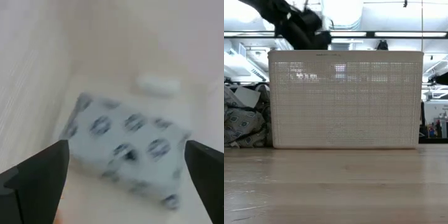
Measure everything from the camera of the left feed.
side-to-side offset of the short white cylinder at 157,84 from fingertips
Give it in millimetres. Right by 74 millimetres
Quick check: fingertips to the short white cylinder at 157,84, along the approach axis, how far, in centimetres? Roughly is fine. 26 centimetres
